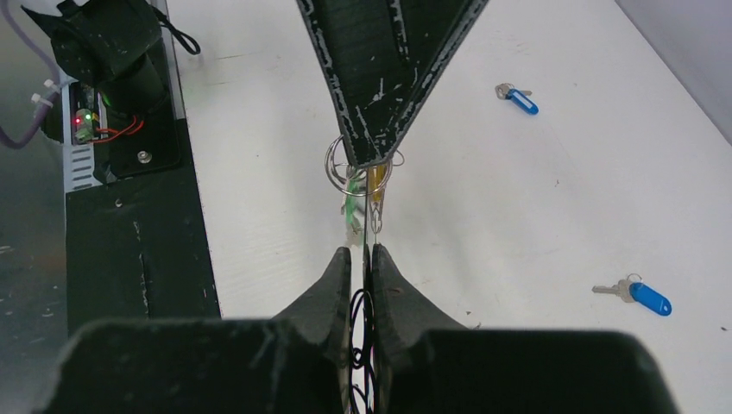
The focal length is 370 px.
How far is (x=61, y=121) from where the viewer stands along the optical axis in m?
0.41

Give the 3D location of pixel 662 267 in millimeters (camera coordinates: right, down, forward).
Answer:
(342, 67, 426)

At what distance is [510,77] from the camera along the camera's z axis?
52.1 cm

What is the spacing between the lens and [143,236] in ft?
1.22

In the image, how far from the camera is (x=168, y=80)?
1.465 feet

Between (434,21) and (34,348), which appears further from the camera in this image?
(34,348)

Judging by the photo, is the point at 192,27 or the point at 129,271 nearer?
the point at 129,271

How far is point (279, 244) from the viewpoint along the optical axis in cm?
38.5

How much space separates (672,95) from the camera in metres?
0.55

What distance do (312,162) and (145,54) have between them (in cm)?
20.4

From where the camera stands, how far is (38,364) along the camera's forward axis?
31.8 centimetres

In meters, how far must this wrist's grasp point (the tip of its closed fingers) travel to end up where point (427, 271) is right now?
0.26

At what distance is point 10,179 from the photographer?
0.38 m

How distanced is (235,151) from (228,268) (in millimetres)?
136

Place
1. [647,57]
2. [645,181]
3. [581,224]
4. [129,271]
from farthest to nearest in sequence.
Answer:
[647,57] > [645,181] > [581,224] > [129,271]

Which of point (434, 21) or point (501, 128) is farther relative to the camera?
point (501, 128)

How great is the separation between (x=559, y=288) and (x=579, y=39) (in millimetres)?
407

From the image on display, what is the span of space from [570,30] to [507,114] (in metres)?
0.22

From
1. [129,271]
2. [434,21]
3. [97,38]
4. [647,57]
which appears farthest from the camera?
[647,57]

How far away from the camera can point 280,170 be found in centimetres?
42.0

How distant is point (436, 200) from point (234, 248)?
8.89 inches

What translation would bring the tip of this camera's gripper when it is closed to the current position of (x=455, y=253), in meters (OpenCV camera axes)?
(0.097, 0.029, 0.255)

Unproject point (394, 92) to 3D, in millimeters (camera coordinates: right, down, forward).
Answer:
(8, -36, 114)

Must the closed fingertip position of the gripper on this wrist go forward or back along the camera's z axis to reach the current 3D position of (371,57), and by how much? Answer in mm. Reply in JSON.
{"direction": "back", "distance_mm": 42}

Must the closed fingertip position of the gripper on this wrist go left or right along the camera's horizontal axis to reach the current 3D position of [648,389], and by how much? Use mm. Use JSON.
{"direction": "right", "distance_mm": 24}

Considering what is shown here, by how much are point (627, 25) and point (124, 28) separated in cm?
70.7

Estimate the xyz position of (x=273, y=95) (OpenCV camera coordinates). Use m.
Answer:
(-0.116, -0.143, 0.460)
